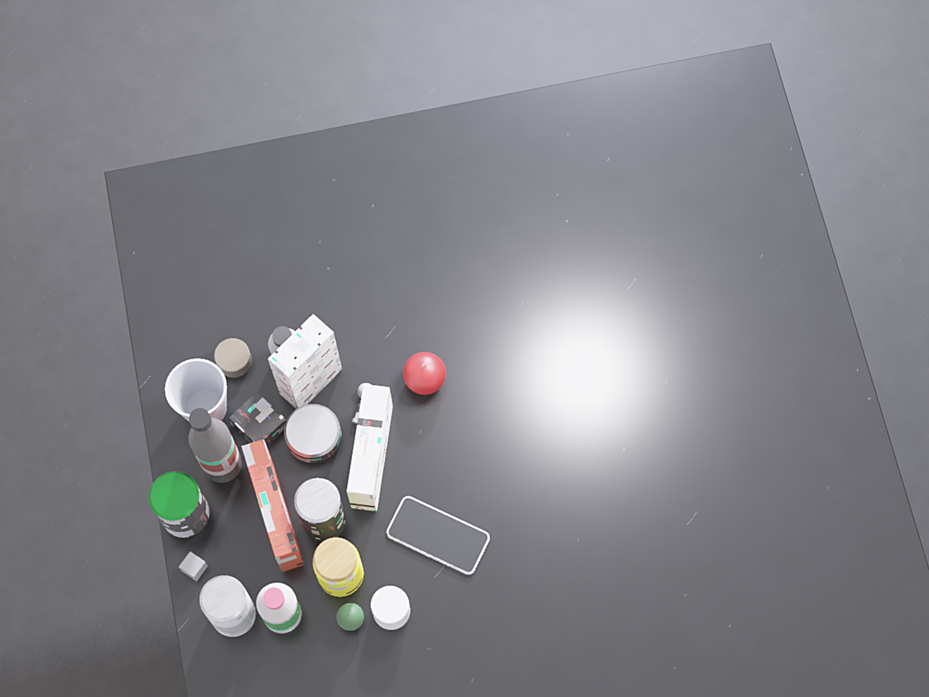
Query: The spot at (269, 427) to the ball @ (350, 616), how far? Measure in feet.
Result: ~1.0ft.
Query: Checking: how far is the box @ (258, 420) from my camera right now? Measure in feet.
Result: ~9.1ft.
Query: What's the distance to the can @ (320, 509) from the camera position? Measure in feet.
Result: ~8.6ft.
